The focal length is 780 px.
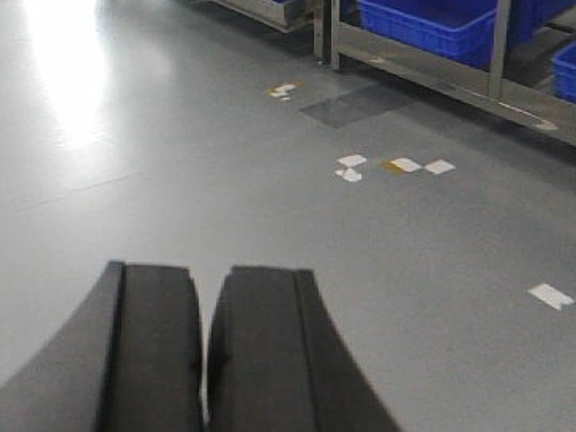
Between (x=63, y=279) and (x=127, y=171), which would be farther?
(x=127, y=171)

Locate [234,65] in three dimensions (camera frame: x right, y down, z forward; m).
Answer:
(-0.173, -0.496, 2.530)

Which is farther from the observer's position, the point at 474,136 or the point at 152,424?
the point at 474,136

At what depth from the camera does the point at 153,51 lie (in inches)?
104.73

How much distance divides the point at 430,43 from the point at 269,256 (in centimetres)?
81.4

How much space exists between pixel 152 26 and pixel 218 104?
78.5 cm

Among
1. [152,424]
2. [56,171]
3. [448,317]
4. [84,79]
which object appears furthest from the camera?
[84,79]

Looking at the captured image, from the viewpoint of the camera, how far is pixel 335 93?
7.659 ft

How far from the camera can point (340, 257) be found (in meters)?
1.673

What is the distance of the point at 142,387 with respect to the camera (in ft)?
0.306

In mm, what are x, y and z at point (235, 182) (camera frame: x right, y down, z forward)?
(-127, -83, 1919)

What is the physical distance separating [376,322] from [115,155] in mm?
886

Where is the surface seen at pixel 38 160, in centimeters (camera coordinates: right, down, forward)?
(-66.3, -14.6, 201.0)

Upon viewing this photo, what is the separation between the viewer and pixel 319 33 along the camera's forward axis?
2464mm

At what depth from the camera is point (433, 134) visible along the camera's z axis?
2.118 m

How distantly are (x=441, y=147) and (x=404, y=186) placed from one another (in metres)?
0.219

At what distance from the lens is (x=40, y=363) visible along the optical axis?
0.311 feet

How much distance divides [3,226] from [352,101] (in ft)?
3.499

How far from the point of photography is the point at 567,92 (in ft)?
6.182

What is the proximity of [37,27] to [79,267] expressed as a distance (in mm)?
1626

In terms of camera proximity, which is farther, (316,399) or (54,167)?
(54,167)

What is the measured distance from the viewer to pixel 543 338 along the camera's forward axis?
1.492 metres

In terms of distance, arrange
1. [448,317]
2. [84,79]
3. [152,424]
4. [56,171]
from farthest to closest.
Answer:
[84,79] > [56,171] > [448,317] > [152,424]
